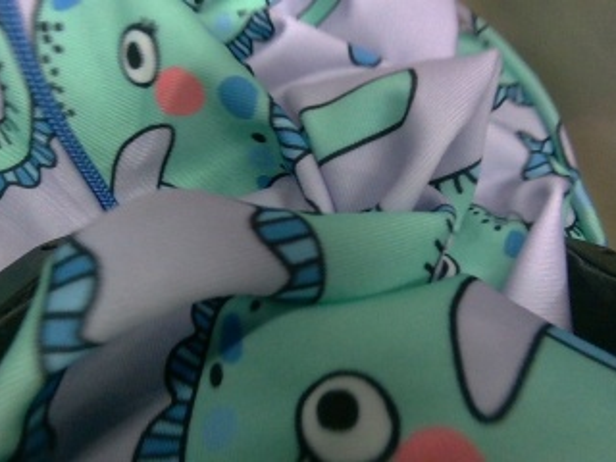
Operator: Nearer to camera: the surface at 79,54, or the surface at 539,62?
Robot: The surface at 79,54.
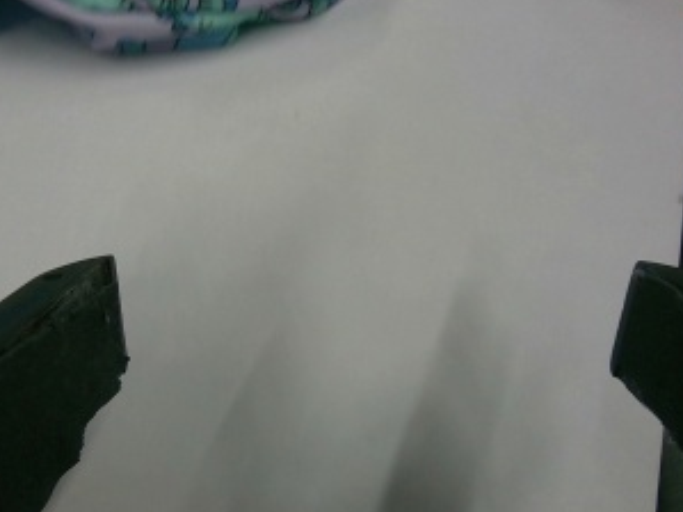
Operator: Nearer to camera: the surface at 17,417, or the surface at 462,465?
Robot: The surface at 17,417.
